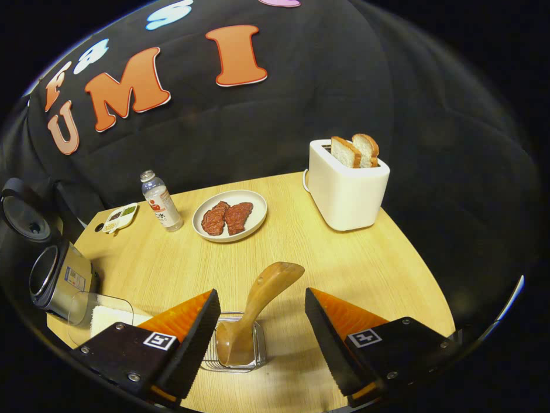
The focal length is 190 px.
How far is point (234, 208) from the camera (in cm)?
48.9
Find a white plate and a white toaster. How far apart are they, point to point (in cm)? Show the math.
White plate: pixel (236, 196), depth ≈ 53.6 cm
White toaster: pixel (347, 189), depth ≈ 29.7 cm
Offset across the image ≈ 21.8 cm
Depth offset = 53.6 − 29.7 = 23.9 cm
Straight-line distance = √(offset across the image² + depth offset²) = √(21.8² + 23.9²) = 32.3 cm
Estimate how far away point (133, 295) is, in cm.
31.0
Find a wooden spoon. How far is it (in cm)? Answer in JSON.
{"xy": [279, 268], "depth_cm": 13.1}
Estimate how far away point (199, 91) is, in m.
0.45
